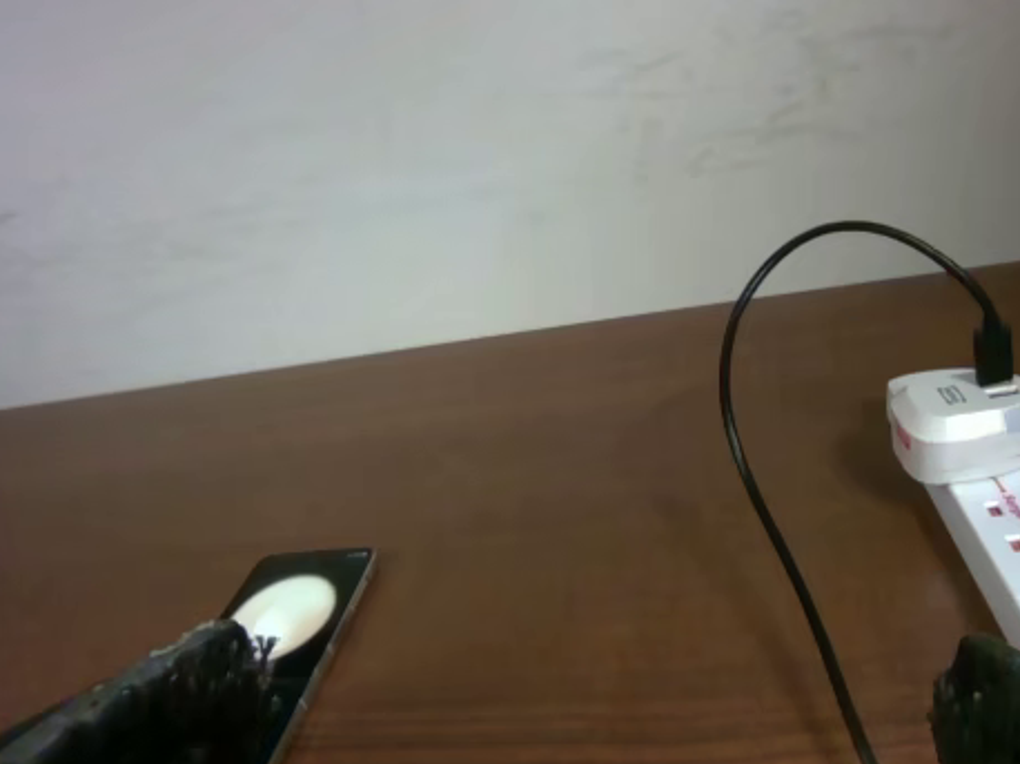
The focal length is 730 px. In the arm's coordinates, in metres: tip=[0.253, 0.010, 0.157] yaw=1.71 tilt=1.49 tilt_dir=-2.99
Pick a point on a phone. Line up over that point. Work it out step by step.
Phone: at (292, 602)
Where the gripper would land: below the picture
Error right in the picture ≈ -0.195 m
Error up in the picture ≈ 0.204 m
Picture right, in the arm's axes = (cos(yaw), sin(yaw)) = (cos(1.71), sin(1.71)) = (-0.139, 0.990)
Picture up, in the arm's axes = (-sin(yaw), cos(yaw)) = (-0.990, -0.139)
Move = error right × picture right + error up × picture up = -0.195 × (-0.139, 0.990) + 0.204 × (-0.990, -0.139) = (-0.175, -0.221) m
Goal = tip + move = (0.253, 0.010) + (-0.175, -0.221) = (0.078, -0.211) m
Distance to move = √((-0.175)² + (-0.221)²) = 0.282 m
Already lined up (within 0.02 m)? 0.282 ≥ 0.02, so no
